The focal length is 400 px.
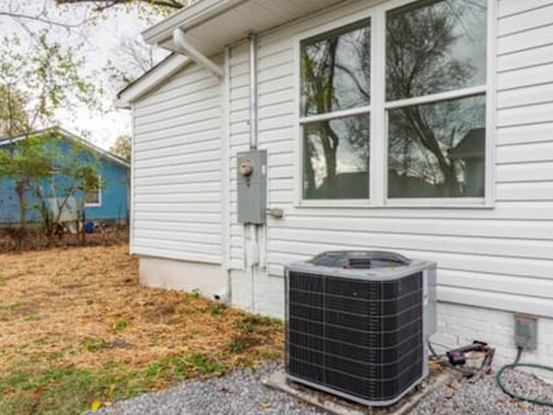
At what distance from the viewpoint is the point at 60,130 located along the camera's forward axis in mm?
12848

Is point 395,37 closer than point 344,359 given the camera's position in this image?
No

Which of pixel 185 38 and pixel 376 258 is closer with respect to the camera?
pixel 376 258

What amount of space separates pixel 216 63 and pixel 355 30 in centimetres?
192

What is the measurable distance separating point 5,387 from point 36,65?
35.2ft

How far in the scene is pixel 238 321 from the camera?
4073mm

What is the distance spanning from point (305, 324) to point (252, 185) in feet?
6.42

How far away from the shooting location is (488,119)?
262cm

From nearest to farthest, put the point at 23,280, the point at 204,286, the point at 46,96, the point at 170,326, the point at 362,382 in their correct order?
the point at 362,382 < the point at 170,326 < the point at 204,286 < the point at 23,280 < the point at 46,96

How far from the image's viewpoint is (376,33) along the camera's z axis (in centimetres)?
320

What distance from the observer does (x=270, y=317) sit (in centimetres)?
408

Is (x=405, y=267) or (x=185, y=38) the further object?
(x=185, y=38)

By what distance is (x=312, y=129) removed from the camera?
372cm

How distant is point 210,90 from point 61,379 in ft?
11.0

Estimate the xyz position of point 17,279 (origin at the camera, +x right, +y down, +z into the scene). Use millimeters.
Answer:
(-4069, 1137, 6663)

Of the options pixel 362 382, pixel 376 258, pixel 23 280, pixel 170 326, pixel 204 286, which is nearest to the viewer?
pixel 362 382

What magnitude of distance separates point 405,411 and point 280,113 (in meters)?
2.81

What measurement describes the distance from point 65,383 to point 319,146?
2.69m

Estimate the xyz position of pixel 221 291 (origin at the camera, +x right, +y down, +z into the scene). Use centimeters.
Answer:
(-61, 97, 461)

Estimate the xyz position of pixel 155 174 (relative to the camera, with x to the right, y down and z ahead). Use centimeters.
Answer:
(-168, -46, 575)

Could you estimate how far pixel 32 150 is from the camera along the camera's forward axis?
1034 cm

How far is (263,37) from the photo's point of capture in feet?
13.5

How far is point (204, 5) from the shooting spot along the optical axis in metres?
3.73
